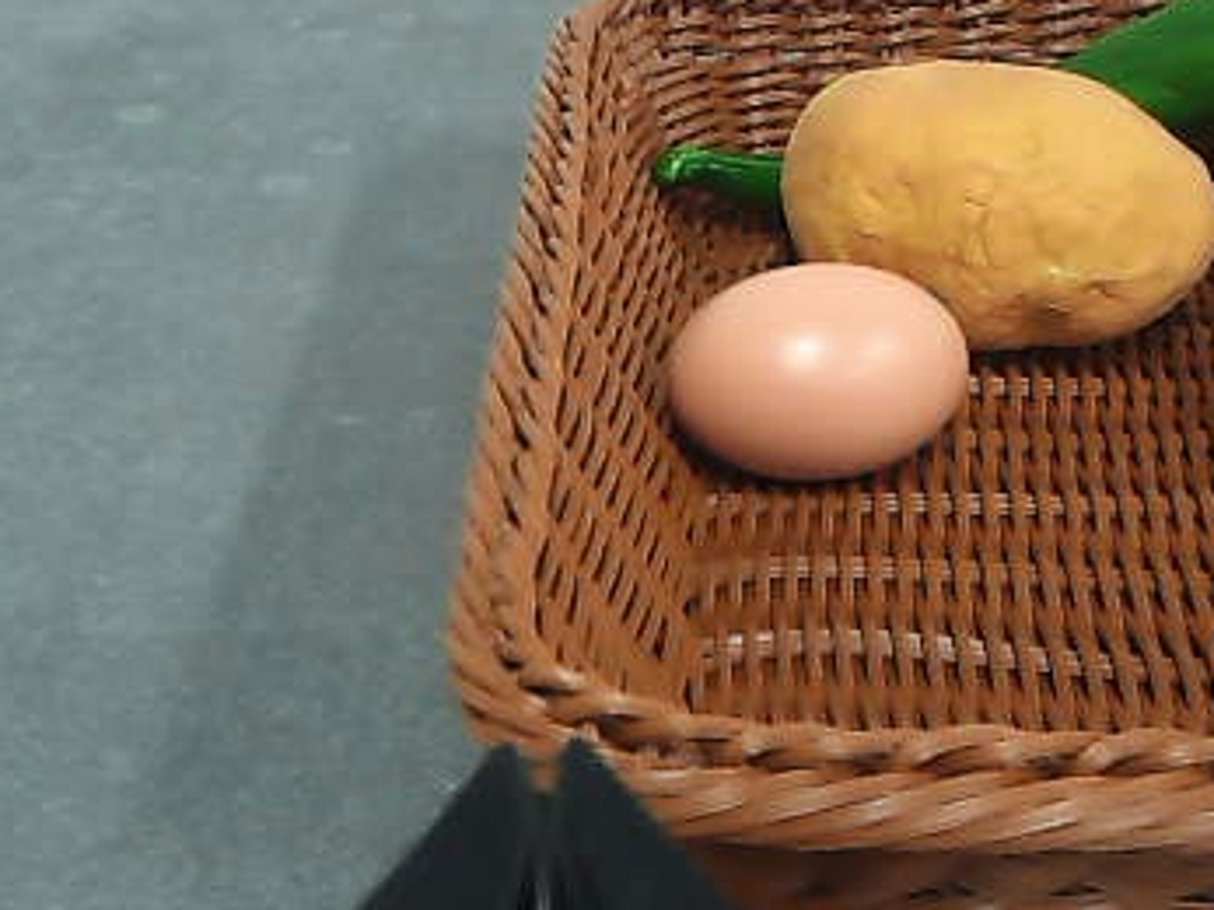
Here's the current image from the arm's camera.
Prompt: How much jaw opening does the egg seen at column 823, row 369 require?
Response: 5.8 centimeters.

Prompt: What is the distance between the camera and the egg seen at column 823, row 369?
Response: 30.0 centimeters.

